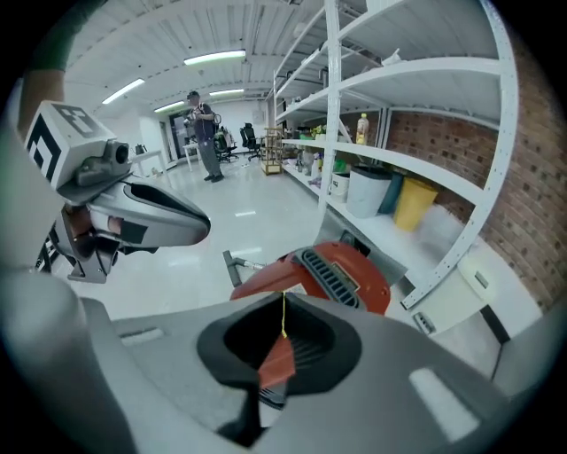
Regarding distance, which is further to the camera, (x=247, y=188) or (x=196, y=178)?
(x=196, y=178)

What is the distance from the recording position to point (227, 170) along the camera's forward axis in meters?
2.909

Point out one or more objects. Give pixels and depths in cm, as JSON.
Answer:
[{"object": "red vacuum cleaner", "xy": [351, 270], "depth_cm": 19.7}]

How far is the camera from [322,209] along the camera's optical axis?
1.215m

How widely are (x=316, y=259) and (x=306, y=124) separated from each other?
2998mm

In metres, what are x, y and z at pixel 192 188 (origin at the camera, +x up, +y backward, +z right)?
(0.681, -2.014, -1.622)

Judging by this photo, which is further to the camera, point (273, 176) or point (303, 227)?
point (273, 176)

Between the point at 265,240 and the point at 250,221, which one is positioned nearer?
the point at 265,240

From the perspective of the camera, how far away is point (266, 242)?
3.080ft

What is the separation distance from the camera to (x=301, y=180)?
1.568 m

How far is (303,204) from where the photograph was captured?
1.405m

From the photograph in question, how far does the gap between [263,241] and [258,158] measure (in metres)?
4.157

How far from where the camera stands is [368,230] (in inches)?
27.88

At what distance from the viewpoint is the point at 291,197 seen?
1546mm

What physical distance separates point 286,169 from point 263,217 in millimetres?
1250

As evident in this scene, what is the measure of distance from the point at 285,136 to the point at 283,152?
492 mm

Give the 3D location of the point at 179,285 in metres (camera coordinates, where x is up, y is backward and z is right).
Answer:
(-0.348, -0.641, -0.637)

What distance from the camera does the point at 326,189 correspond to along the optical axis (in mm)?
1079
